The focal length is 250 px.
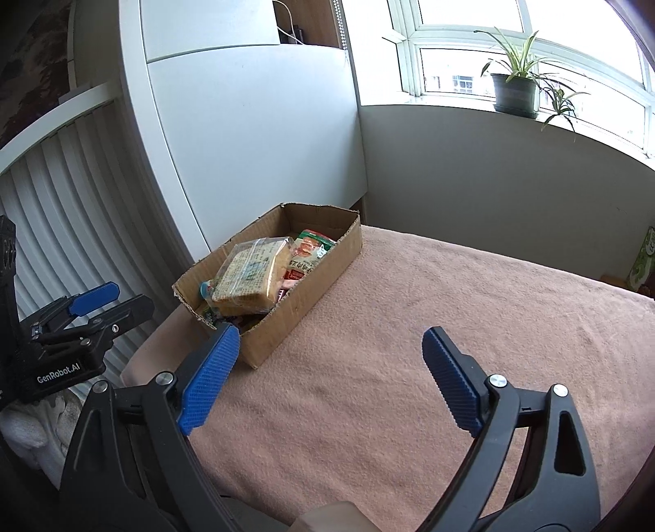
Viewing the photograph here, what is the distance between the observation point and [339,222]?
1.313ft

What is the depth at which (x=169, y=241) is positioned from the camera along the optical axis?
427mm

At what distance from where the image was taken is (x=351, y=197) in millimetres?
796

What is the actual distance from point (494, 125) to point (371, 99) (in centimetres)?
42.4

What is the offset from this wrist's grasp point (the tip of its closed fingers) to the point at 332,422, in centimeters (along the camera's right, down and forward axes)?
(0.2, 11.3, 6.6)

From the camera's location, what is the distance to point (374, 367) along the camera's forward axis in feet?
0.773

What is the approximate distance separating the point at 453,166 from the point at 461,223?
193 millimetres

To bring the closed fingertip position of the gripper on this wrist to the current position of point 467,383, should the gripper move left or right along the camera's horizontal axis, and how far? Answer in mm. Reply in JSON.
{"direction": "right", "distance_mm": 45}

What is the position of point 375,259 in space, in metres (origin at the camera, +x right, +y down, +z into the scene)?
(0.070, 0.001, 0.374)

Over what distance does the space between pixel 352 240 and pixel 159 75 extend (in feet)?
1.287

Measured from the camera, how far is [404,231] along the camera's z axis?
893mm

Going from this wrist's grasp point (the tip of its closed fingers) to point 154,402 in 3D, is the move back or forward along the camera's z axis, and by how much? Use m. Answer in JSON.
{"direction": "back", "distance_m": 0.075}

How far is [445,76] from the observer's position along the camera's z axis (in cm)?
101.3

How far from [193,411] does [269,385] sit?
0.631 feet

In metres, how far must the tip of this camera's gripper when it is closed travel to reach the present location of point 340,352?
0.143

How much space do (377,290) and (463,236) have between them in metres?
0.601

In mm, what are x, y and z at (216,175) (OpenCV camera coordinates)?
(-193, -143, 387)

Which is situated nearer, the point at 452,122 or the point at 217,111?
the point at 217,111

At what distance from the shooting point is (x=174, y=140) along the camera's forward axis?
0.300 metres

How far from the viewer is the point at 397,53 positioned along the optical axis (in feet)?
3.245

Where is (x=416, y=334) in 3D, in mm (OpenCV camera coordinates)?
(97, 84, 260)

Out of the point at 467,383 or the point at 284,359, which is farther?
the point at 284,359

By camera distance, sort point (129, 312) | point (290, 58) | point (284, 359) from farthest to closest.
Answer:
point (290, 58) → point (284, 359) → point (129, 312)

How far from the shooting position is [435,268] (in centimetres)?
33.6

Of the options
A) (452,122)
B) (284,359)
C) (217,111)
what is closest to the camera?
(284,359)

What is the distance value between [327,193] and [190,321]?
0.489 m

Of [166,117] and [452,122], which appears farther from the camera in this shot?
[452,122]
